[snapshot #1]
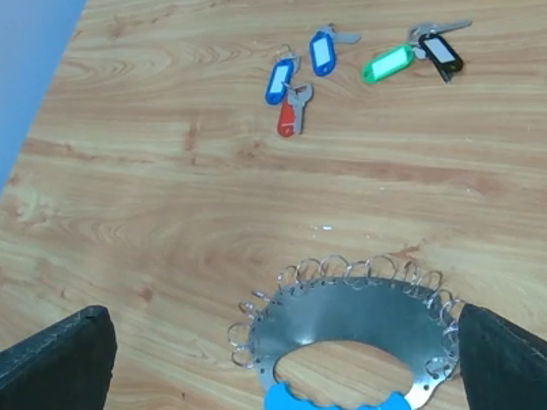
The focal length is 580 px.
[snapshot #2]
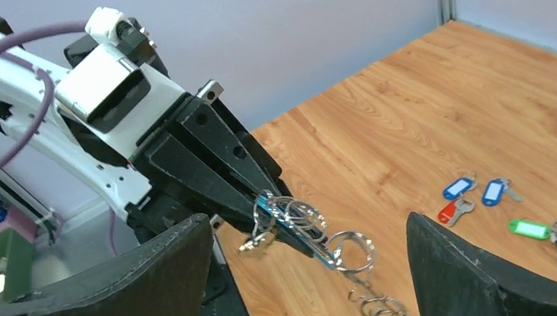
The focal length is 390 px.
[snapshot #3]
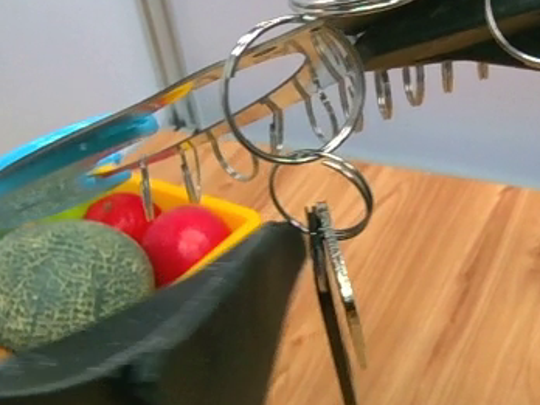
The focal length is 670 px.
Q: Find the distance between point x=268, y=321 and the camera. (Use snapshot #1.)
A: About 469 mm
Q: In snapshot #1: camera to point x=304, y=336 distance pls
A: About 445 mm
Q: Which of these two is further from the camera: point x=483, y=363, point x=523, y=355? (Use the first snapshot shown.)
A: Point x=483, y=363
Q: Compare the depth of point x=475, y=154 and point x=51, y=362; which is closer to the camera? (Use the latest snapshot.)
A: Point x=51, y=362
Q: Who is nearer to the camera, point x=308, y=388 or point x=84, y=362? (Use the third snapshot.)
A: Point x=84, y=362
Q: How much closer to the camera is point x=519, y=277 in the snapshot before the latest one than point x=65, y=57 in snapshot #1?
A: 753 mm
